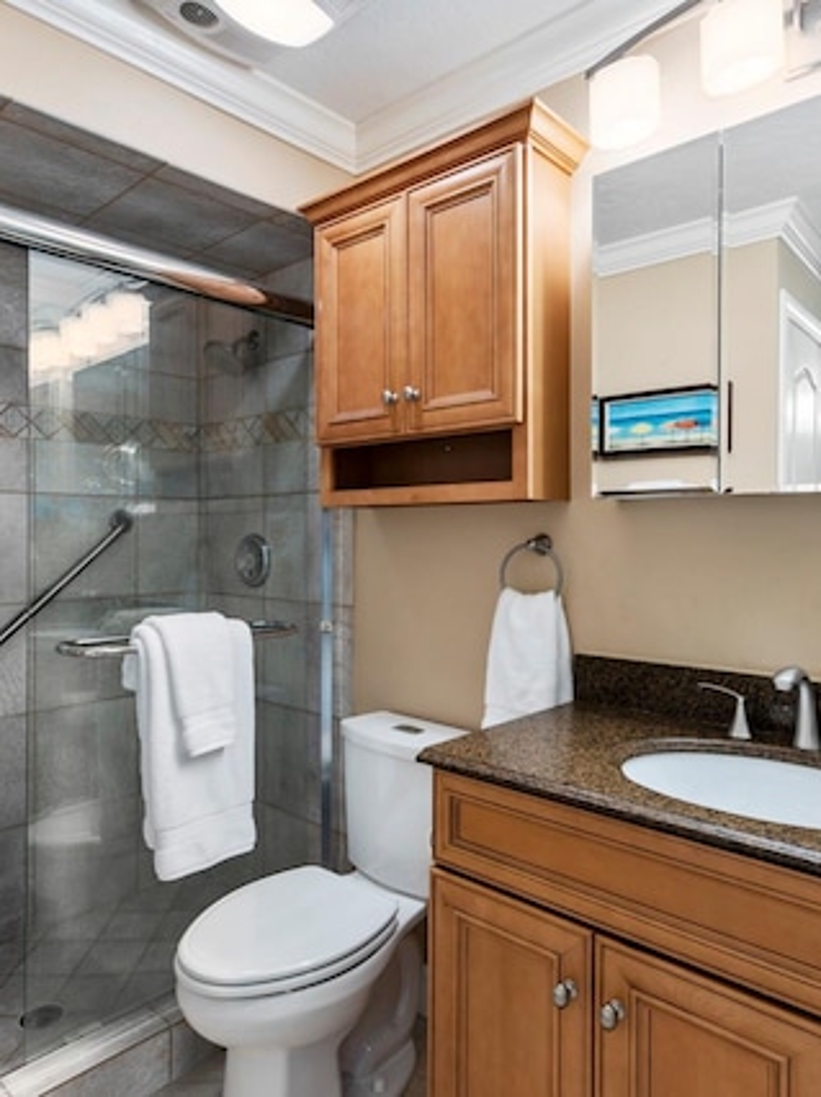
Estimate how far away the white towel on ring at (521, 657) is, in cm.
179.0
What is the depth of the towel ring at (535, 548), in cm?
186.2
